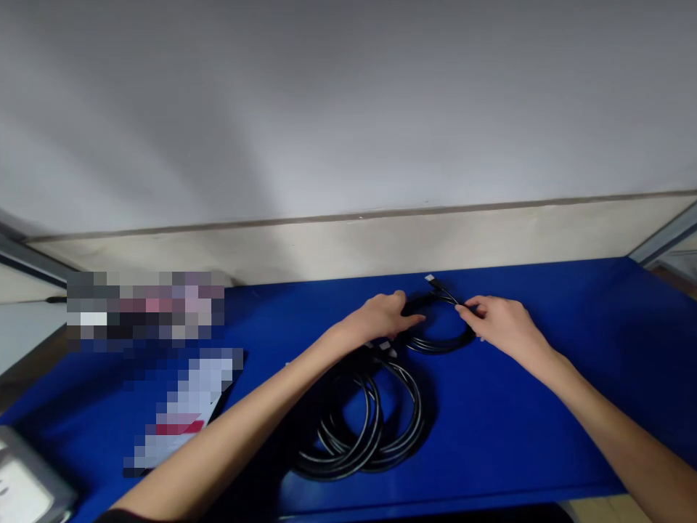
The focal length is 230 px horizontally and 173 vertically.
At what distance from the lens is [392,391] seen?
0.30 m

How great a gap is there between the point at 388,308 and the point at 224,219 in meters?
0.32

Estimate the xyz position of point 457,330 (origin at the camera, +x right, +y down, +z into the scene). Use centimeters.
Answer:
(18.6, 15.7, 36.2)

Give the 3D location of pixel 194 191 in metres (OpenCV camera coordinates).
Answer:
(-0.210, -0.130, 0.361)

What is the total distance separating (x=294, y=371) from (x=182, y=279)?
0.31 meters

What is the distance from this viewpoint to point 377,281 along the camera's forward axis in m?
0.46

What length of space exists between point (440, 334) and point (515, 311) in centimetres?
13.5

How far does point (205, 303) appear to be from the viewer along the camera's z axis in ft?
1.45

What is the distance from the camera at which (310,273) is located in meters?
0.48

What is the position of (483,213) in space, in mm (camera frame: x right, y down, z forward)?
(224, -104, 345)

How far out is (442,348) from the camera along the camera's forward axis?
0.34 meters

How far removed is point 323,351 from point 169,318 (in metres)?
0.33

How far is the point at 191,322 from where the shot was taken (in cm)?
44.1

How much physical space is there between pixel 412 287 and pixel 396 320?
13.9 cm

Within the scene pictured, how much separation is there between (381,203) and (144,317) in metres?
0.45

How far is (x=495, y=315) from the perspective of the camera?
0.938 ft

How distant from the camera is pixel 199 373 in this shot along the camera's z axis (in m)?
0.41

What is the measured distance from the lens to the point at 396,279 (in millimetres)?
448
